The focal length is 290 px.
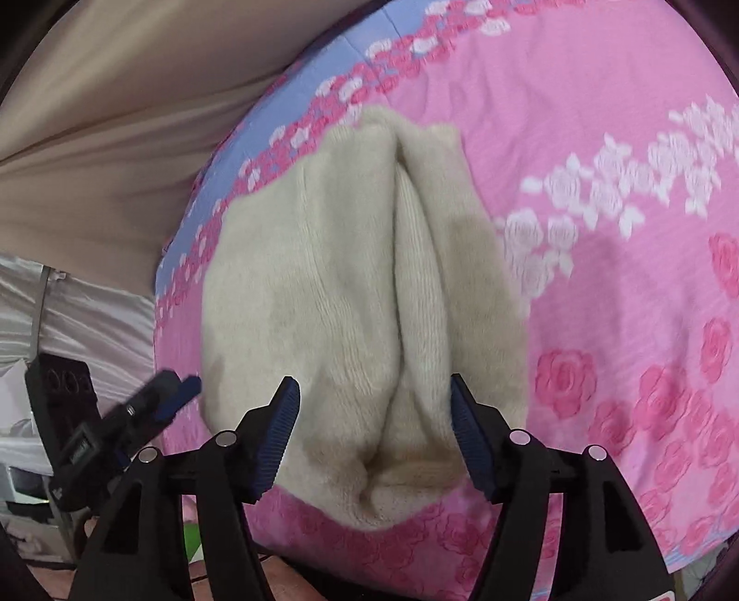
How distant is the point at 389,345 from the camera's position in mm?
134

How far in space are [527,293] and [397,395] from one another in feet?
0.288

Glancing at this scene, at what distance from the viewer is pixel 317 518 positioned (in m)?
0.216

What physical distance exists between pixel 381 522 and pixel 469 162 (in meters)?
0.231

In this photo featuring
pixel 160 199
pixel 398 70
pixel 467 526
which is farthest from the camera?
pixel 160 199

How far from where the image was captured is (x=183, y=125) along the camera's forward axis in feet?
1.372

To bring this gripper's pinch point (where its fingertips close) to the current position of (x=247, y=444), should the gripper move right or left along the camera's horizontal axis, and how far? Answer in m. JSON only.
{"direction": "left", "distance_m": 0.039}

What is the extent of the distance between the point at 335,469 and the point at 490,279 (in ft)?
0.413

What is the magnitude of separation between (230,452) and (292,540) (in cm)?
27.6

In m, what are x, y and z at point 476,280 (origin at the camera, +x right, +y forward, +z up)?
(0.052, 0.136, 0.015)

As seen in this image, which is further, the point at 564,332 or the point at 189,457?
the point at 564,332

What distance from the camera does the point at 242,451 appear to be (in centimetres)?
7.1

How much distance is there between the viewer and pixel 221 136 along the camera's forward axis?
52.1 cm

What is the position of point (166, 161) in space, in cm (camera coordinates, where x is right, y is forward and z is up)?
(-51.5, 50.2, 37.4)

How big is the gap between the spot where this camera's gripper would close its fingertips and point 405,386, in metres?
0.017

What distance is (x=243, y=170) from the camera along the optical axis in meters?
0.391

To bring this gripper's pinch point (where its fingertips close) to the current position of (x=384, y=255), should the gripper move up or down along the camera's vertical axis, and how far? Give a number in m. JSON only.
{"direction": "up", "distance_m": 0.063}

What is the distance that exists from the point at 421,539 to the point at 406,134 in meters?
0.278

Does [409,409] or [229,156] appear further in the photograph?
[229,156]

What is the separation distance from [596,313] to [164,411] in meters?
0.317

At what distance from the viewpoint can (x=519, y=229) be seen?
143 mm

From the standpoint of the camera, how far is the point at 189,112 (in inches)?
15.44

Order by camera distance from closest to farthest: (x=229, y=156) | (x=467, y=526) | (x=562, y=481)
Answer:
(x=562, y=481) < (x=467, y=526) < (x=229, y=156)

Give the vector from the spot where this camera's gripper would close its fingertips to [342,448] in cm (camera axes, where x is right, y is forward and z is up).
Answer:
(-1.6, 0.4, -3.4)

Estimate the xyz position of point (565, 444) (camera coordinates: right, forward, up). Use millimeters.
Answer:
(102, 113, -70)

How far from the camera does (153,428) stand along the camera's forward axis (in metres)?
0.187

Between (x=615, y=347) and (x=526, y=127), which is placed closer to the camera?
(x=615, y=347)
